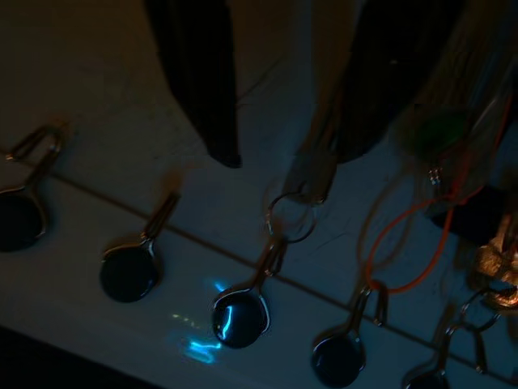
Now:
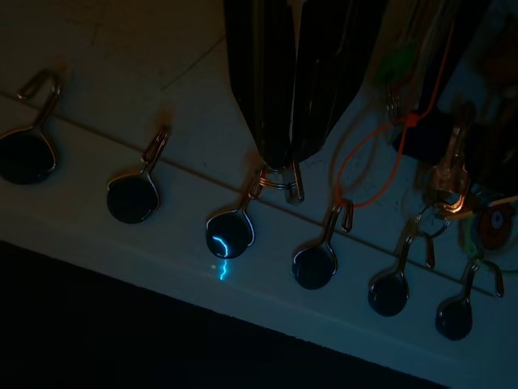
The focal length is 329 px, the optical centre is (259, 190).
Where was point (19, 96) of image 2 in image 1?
moved
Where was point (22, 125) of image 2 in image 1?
moved
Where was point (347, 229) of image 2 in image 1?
moved
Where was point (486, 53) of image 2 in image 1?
out of view
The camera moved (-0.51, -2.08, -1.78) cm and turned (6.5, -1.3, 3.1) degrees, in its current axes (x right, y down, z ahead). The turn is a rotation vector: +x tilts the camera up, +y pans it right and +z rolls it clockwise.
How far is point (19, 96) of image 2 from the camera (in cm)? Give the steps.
Match in image 1: it moved, so can't triangulate
Depth by eye: about 11.5 cm
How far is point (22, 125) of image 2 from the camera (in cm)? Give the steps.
Match in image 1: it moved, so can't triangulate
Depth by eye: about 11.4 cm
